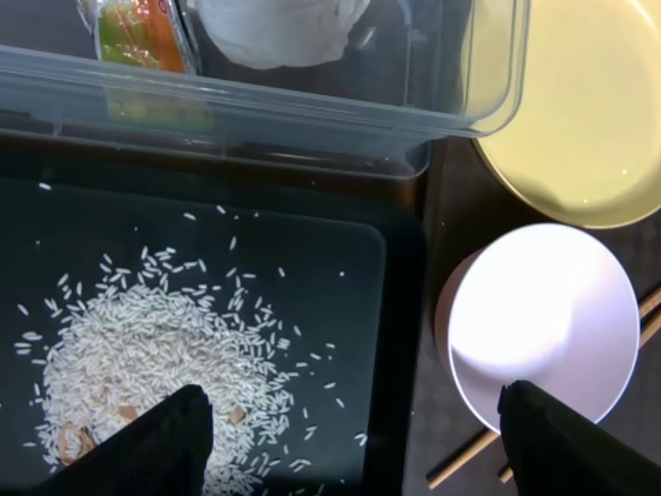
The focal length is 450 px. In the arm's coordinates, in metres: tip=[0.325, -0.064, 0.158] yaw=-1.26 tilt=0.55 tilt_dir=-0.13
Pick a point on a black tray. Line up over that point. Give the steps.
Black tray: pixel (346, 245)
Spot straight below the gripper: (277, 317)
Gap right in the picture ≈ 0.039 m
Gap up in the picture ≈ 0.041 m
Picture right, in the arm's axes = (cos(yaw), sin(yaw)) = (cos(-1.26), sin(-1.26)) = (0.306, -0.952)
Picture up, in the arm's axes = (-sin(yaw), cos(yaw)) = (0.952, 0.306)
Move = gap right × picture right + gap up × picture up = 0.039 × (0.306, -0.952) + 0.041 × (0.952, 0.306) = (0.051, -0.025) m
Goal = tip + move = (0.325, -0.064) + (0.051, -0.025) = (0.376, -0.089) m
Length of the move = √(0.051² + (-0.025)²) = 0.057 m
Lined up before moving (within 0.02 m)? 0.057 ≥ 0.02, so no
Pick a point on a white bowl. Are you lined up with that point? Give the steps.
White bowl: pixel (539, 316)
Spot straight below the gripper: (277, 317)
Gap right in the picture ≈ 0.165 m
Gap up in the picture ≈ -0.002 m
Picture right, in the arm's axes = (cos(yaw), sin(yaw)) = (cos(-1.26), sin(-1.26)) = (0.306, -0.952)
Picture up, in the arm's axes = (-sin(yaw), cos(yaw)) = (0.952, 0.306)
Move = gap right × picture right + gap up × picture up = 0.165 × (0.306, -0.952) + (-0.002) × (0.952, 0.306) = (0.049, -0.158) m
Goal = tip + move = (0.325, -0.064) + (0.049, -0.158) = (0.374, -0.222) m
Length of the move = √(0.049² + (-0.158)²) = 0.165 m
Lined up (within 0.02 m)? 0.165 ≥ 0.02, so no
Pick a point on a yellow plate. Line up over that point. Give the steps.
Yellow plate: pixel (594, 152)
Spot straight below the gripper: (277, 317)
Gap right in the picture ≈ 0.211 m
Gap up in the picture ≈ 0.109 m
Picture right, in the arm's axes = (cos(yaw), sin(yaw)) = (cos(-1.26), sin(-1.26)) = (0.306, -0.952)
Picture up, in the arm's axes = (-sin(yaw), cos(yaw)) = (0.952, 0.306)
Move = gap right × picture right + gap up × picture up = 0.211 × (0.306, -0.952) + 0.109 × (0.952, 0.306) = (0.168, -0.168) m
Goal = tip + move = (0.325, -0.064) + (0.168, -0.168) = (0.493, -0.232) m
Length of the move = √(0.168² + (-0.168)²) = 0.238 m
Lined up before moving (within 0.02 m)? 0.238 ≥ 0.02, so no
